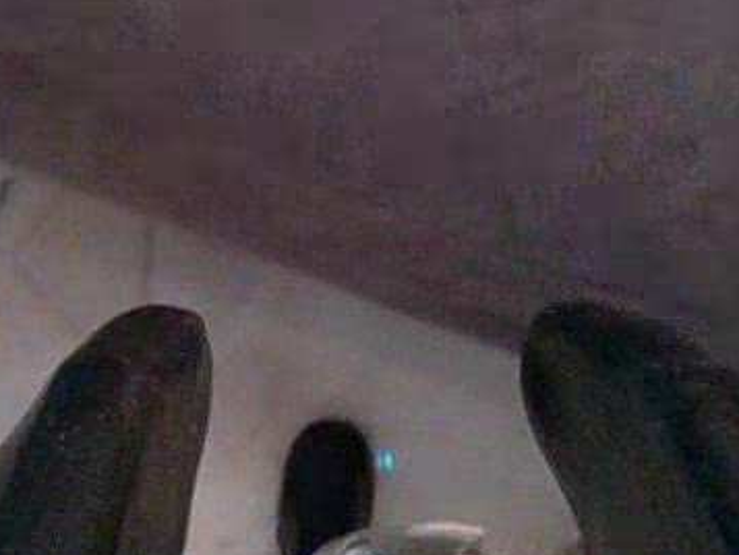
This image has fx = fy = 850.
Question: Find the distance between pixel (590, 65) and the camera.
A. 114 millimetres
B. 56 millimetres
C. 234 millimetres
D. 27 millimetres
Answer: C.

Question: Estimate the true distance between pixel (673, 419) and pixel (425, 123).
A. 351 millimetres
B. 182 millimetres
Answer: B.

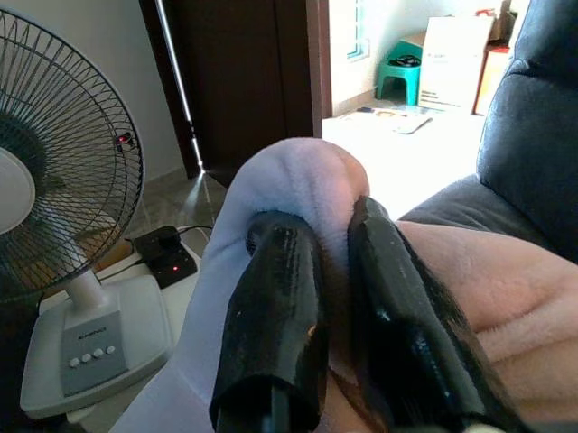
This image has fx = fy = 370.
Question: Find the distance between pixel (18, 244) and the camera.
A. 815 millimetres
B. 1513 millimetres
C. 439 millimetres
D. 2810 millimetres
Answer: C.

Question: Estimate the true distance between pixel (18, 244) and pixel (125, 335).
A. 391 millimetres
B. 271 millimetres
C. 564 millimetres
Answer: B.

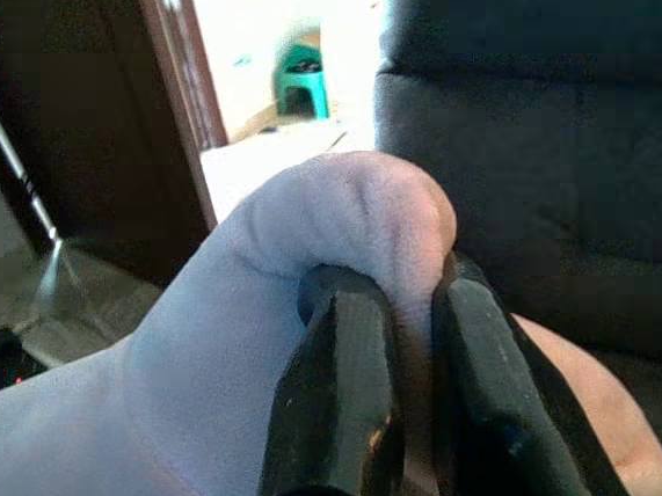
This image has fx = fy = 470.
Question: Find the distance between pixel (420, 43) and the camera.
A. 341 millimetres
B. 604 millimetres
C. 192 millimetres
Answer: B.

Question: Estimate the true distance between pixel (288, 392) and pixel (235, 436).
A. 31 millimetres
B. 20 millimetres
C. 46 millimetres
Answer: C.

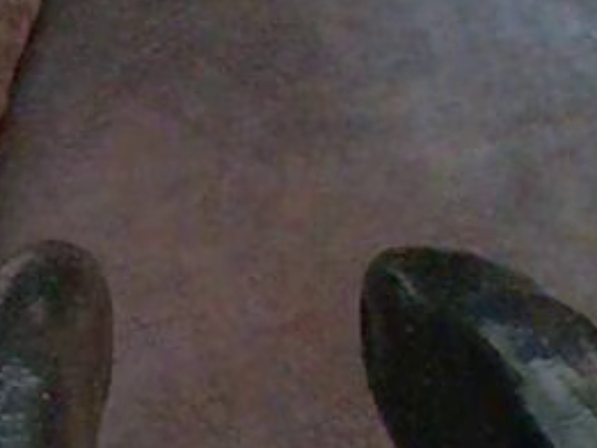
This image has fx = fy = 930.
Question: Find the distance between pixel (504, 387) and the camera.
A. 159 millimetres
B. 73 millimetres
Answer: B.

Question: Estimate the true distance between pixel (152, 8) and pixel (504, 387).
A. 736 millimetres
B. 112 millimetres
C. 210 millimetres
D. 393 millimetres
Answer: D.

